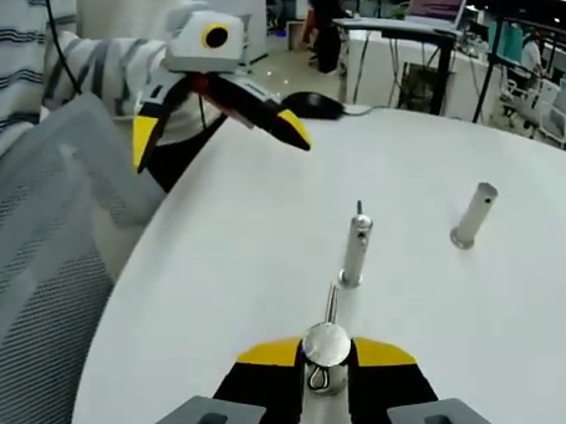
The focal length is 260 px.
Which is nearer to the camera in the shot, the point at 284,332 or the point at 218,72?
the point at 284,332

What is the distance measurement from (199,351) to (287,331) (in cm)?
6.5

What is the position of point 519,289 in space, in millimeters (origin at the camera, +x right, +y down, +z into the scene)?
(211, 69, 159)

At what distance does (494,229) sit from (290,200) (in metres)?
0.223

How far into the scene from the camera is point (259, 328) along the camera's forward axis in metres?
0.172

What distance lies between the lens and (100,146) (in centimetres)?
23.0

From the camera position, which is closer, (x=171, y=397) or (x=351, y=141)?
(x=171, y=397)

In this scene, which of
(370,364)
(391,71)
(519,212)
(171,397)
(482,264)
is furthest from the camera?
(391,71)

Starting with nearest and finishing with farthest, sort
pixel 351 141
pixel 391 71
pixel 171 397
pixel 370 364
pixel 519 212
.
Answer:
1. pixel 370 364
2. pixel 171 397
3. pixel 519 212
4. pixel 351 141
5. pixel 391 71

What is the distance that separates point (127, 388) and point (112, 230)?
0.544 feet

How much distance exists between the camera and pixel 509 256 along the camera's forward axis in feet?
0.611

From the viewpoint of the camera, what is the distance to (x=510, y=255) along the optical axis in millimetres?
187

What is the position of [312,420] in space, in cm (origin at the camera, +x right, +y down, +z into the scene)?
(1.3, 12.5, 12.1)

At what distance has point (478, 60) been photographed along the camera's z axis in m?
1.335

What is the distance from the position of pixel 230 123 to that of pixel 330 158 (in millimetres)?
197

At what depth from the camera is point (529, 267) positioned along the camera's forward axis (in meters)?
0.172

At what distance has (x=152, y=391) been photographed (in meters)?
0.137

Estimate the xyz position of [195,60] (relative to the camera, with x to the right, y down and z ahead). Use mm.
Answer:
(-90, -148, 219)

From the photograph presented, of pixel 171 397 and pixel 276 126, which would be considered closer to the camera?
pixel 171 397

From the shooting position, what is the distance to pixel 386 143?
347mm

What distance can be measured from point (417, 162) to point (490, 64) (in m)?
1.618

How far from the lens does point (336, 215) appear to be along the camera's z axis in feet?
0.813

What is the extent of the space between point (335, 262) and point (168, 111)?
0.197m
